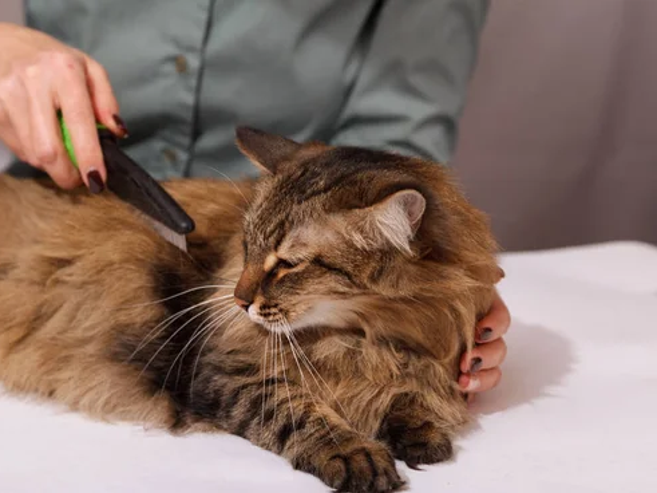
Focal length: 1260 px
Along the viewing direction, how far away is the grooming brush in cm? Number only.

79.7

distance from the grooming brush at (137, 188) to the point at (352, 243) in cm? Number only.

16.1

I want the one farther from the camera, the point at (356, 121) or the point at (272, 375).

point at (356, 121)

